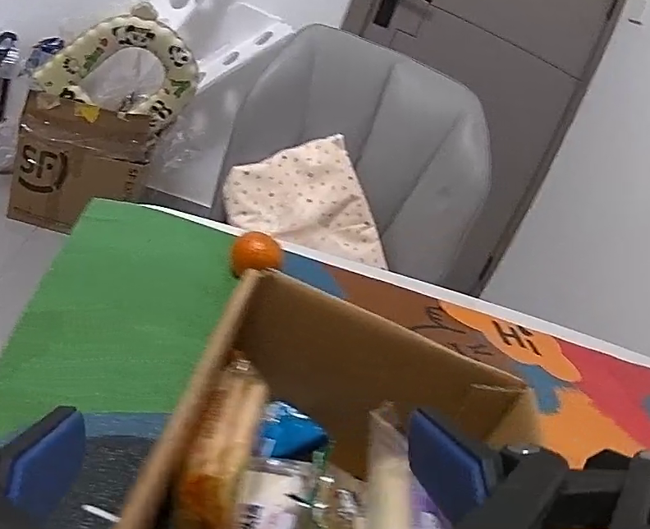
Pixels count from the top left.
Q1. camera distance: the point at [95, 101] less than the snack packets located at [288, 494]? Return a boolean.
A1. False

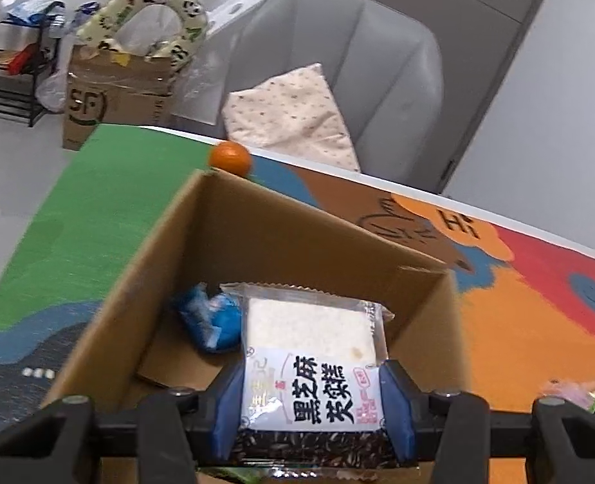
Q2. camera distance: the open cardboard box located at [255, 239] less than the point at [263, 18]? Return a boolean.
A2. True

